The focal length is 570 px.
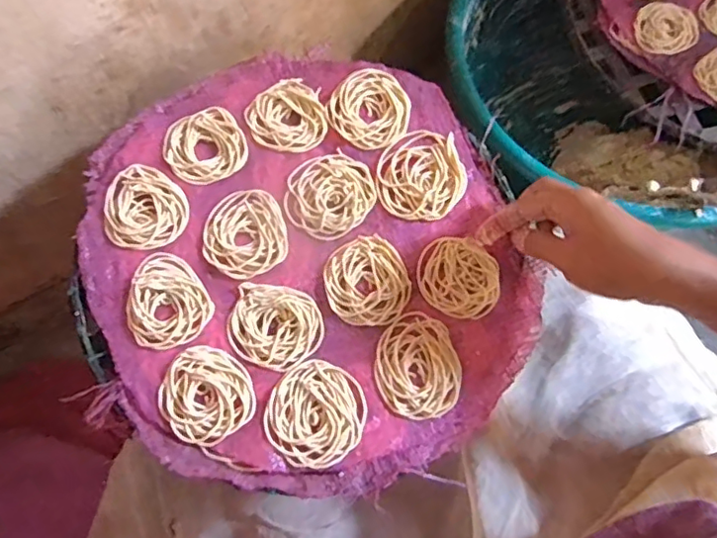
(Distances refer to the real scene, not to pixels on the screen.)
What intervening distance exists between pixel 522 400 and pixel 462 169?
201 millimetres

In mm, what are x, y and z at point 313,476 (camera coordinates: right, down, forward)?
(-32, 145, 402)

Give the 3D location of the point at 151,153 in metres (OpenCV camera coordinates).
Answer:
(-0.177, -0.099, 0.491)

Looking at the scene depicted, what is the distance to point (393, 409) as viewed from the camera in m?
0.41

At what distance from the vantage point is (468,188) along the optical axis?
0.48 meters

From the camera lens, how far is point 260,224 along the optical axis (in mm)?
465

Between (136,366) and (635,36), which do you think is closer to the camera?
(136,366)

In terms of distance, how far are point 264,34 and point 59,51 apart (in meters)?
0.20

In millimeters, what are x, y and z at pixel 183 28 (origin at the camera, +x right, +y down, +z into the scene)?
(-159, -218, 521)

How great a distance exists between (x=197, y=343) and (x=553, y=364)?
0.985 ft

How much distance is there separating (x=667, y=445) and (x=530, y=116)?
0.52 m

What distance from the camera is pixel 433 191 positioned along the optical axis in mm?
469

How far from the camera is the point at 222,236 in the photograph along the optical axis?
1.518 feet

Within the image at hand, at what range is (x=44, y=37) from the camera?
44.4 cm

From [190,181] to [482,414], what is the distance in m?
0.30

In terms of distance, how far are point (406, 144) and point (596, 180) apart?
341mm

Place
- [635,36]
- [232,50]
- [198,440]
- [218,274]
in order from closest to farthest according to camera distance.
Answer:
1. [198,440]
2. [218,274]
3. [232,50]
4. [635,36]

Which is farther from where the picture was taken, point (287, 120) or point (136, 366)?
point (287, 120)

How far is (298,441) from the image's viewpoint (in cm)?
40.5

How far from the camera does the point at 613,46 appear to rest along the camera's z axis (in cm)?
64.5

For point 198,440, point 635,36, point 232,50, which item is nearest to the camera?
point 198,440

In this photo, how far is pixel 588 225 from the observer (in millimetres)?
375

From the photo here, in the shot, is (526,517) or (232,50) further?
(232,50)
